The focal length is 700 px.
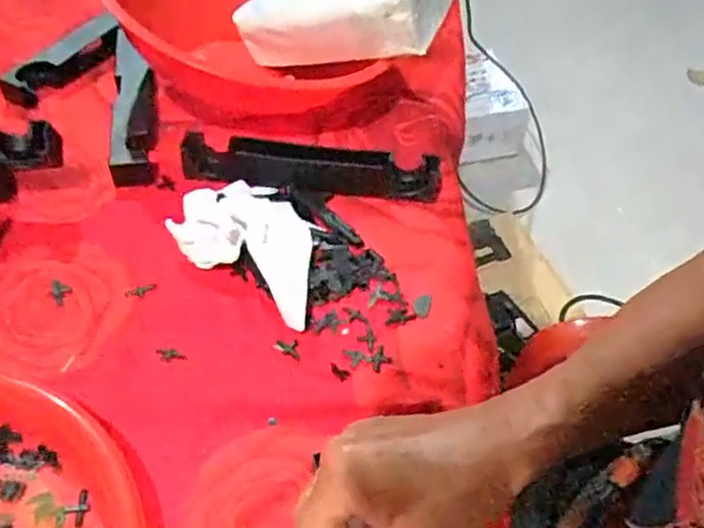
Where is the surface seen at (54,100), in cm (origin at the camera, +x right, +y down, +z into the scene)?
(-25.7, -14.1, 60.0)

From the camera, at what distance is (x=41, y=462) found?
0.382m

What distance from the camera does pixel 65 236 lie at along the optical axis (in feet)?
1.637

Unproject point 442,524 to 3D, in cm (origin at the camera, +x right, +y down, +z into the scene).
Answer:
(3.7, 10.6, 28.3)

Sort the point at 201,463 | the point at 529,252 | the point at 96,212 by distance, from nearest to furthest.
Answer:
the point at 201,463 < the point at 96,212 < the point at 529,252

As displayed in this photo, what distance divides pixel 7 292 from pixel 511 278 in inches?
25.57

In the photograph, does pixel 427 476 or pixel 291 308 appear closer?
pixel 427 476

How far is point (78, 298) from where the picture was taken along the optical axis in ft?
1.508

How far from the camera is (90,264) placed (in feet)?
1.564

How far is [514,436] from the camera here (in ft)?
0.939

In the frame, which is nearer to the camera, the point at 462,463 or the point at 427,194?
the point at 462,463

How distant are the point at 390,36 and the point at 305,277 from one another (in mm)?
205

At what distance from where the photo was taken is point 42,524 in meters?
0.361

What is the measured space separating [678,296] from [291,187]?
28.1cm

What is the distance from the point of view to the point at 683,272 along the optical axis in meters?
0.381

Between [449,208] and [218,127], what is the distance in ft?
0.694

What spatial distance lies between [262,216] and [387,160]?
0.112 m

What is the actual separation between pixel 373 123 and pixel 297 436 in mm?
283

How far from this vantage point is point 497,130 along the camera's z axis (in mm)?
1315

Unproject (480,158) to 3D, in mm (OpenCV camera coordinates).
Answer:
(248, -205, 1346)

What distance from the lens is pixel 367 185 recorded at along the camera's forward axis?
0.536 meters

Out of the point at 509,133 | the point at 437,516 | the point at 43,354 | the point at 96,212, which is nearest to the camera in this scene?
the point at 437,516

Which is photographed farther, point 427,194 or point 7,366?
point 427,194
